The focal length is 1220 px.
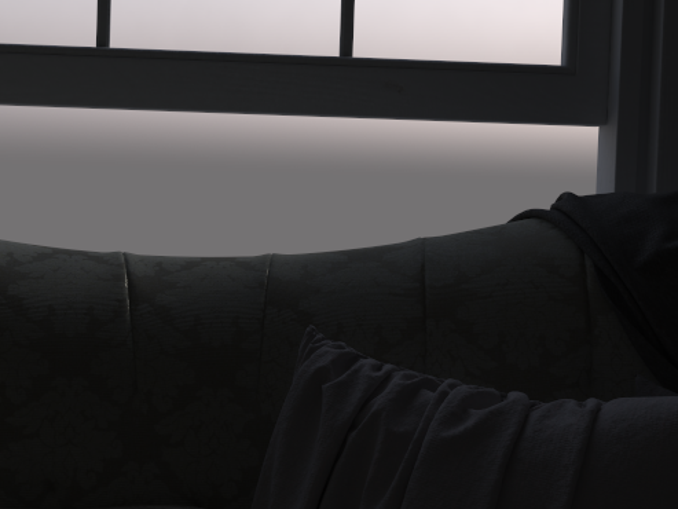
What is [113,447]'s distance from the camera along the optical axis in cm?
148

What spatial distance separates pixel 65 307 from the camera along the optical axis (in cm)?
154

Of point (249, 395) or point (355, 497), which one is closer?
point (355, 497)

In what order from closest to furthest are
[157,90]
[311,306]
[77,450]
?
[77,450] < [311,306] < [157,90]

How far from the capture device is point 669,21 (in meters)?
2.10

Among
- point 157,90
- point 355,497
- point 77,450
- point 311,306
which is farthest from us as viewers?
point 157,90

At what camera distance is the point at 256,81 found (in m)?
2.11

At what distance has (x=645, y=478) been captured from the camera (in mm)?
1200

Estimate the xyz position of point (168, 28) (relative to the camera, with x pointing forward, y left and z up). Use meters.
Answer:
(2.11, 0.30, 0.40)

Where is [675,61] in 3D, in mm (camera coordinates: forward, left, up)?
(2109, -574, 331)

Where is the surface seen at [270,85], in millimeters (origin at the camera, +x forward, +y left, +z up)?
(2115, 120, 294)

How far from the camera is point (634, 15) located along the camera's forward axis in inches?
83.7

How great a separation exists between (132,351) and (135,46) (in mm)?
766

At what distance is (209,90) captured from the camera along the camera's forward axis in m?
2.10

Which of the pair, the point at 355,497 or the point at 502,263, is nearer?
the point at 355,497

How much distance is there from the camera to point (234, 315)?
1572 mm

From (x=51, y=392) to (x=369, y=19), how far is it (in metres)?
0.98

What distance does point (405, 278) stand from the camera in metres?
1.62

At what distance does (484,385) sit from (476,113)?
761 millimetres

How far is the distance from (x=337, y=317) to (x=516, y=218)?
359 mm

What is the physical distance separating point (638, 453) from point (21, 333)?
753 mm

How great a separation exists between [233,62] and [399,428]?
0.99 meters

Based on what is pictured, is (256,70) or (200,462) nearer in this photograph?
(200,462)
